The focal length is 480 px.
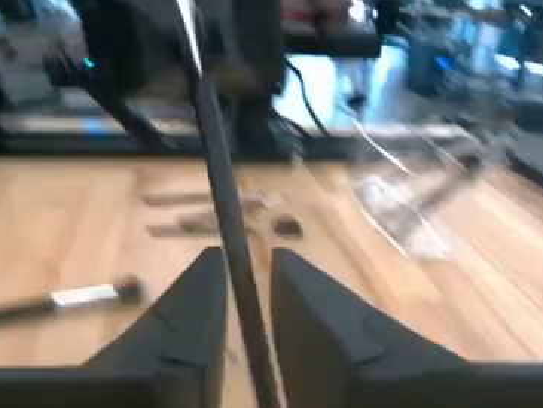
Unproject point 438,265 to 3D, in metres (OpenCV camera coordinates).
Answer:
(0.150, 0.056, 0.468)

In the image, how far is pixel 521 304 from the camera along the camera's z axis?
1.400 ft

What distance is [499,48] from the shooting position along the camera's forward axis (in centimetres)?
437.0

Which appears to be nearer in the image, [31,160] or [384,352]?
[384,352]

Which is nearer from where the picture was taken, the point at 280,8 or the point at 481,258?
the point at 280,8

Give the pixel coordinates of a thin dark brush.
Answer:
(211, 139)

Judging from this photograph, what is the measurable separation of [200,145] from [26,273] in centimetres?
31.9

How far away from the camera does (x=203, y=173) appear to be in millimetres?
607

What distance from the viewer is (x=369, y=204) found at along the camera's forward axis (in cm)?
54.2

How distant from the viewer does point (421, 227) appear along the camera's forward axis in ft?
1.68

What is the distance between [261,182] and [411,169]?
182mm

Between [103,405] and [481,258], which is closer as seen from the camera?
[103,405]

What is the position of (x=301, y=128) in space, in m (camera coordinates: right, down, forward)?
(0.040, -0.108, 0.704)

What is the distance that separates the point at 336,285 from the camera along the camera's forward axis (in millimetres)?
88

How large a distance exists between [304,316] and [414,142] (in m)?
0.46

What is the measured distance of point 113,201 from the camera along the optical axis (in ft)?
1.69

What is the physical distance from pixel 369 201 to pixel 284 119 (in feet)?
0.71

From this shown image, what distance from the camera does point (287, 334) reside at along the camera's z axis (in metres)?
0.09
